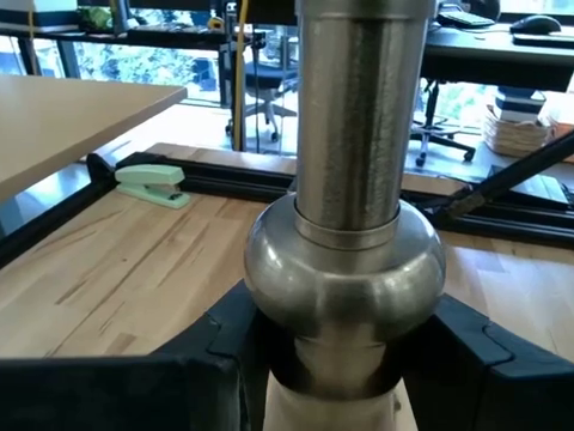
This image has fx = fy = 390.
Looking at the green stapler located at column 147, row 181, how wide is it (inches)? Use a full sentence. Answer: The width of the green stapler located at column 147, row 181 is 2.3in.
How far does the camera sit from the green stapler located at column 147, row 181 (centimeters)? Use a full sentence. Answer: The estimated depth of the green stapler located at column 147, row 181 from the camera is 59.7cm.
